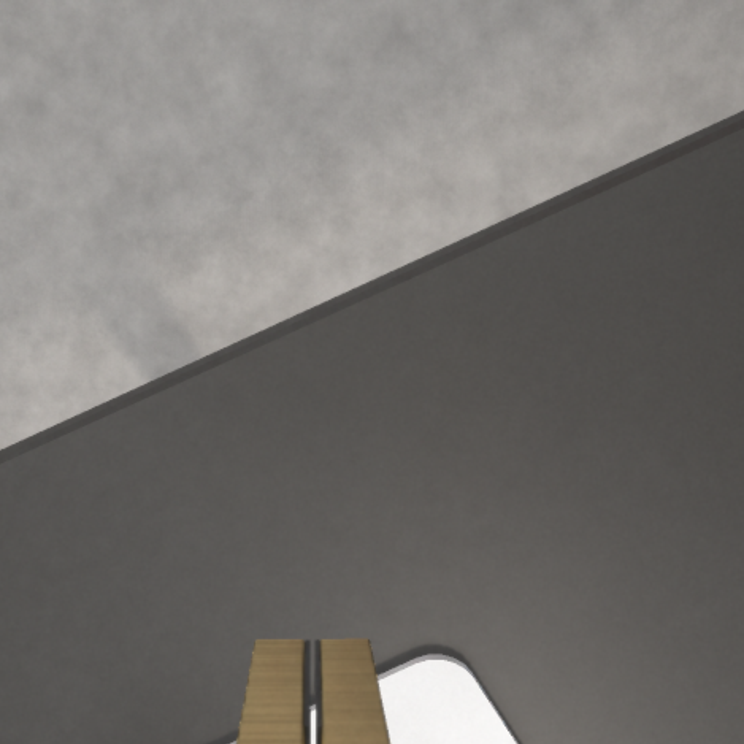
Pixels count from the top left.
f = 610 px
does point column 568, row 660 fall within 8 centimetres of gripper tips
No.
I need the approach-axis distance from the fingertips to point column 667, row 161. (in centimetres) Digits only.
7.2
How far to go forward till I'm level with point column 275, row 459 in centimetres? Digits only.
7.7
